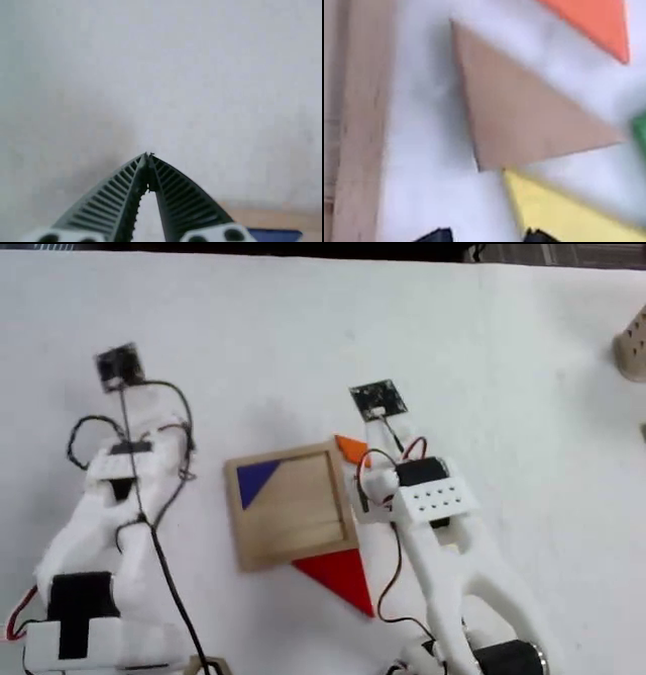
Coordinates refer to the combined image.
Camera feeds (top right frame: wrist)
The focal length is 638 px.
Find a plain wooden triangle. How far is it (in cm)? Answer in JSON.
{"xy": [514, 108], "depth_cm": 14.3}
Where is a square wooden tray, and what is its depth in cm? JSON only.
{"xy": [374, 30], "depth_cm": 14.7}
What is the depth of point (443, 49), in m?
0.148
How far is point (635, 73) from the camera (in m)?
0.149
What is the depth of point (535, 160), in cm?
14.5
